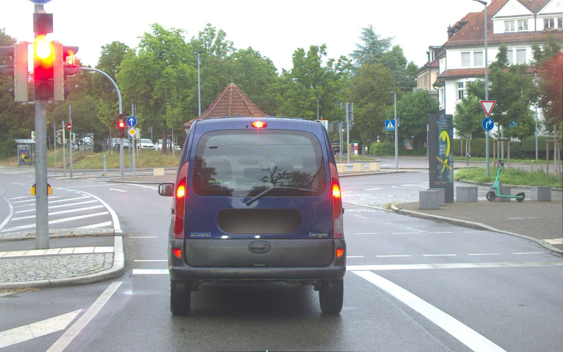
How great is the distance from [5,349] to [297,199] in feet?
8.96

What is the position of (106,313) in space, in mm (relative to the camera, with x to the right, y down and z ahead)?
(-1665, 1343, 9658)

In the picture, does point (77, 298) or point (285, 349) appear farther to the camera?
point (77, 298)

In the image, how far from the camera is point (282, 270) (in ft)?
28.7

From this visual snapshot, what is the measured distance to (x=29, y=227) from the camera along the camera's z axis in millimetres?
22079

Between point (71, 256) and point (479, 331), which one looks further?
point (71, 256)

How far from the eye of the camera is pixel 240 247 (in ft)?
28.8

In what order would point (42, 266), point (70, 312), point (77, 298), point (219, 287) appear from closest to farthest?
1. point (219, 287)
2. point (70, 312)
3. point (77, 298)
4. point (42, 266)

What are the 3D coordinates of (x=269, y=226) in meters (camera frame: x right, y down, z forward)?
(-0.09, 0.47, 8.78)

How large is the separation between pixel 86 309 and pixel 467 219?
43.6 ft

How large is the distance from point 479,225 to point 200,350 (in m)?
13.2

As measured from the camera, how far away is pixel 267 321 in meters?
9.11

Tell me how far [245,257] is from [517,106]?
4437 cm

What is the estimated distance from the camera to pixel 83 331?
8.57m

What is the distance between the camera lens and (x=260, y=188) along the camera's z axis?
880cm

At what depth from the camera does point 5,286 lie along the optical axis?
1118 cm

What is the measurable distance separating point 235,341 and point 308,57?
72.1 meters

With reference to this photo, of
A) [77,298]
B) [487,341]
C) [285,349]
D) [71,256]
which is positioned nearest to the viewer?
[285,349]

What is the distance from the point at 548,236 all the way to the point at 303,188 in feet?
33.0

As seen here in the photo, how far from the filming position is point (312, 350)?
812 centimetres

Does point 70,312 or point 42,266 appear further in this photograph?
point 42,266

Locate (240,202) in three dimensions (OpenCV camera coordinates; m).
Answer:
(-0.35, 0.26, 8.77)

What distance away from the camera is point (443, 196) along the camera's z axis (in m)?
24.8
